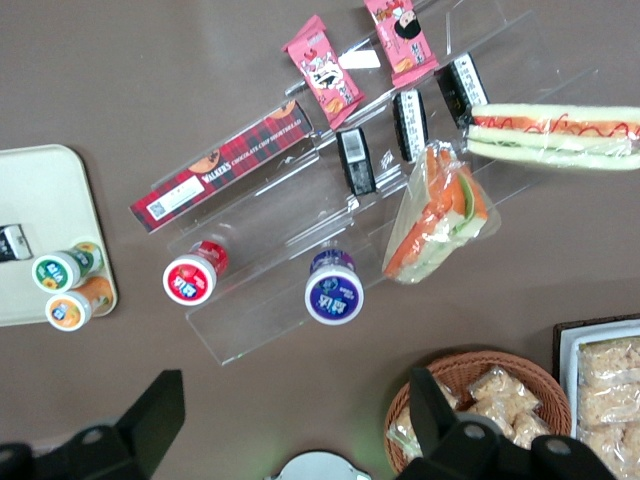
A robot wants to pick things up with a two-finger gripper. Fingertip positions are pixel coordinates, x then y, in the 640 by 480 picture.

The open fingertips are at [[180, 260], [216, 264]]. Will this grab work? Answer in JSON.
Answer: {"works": false, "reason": "too_narrow"}

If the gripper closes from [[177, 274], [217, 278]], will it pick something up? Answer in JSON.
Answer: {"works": false, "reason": "too_narrow"}

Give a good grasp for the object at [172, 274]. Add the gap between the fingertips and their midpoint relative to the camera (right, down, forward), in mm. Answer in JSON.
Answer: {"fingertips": [[171, 251], [221, 294]], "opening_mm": 75, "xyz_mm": [-148, 38, 448]}

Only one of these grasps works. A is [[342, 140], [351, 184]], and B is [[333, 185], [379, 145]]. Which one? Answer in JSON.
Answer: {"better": "B", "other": "too_narrow"}

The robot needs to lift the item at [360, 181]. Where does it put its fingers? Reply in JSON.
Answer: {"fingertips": [[332, 166], [376, 155]]}

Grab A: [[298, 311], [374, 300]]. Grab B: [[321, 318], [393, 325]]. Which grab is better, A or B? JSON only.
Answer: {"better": "A", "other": "slips"}

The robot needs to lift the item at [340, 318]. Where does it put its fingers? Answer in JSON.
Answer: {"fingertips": [[296, 287], [370, 283]]}

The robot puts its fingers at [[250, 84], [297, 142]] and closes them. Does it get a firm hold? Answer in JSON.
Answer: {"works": false, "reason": "off_balance"}

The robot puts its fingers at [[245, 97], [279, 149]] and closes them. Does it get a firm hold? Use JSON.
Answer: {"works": false, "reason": "finger_hits_object"}

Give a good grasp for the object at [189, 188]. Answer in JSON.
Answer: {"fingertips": [[210, 145], [239, 190]]}

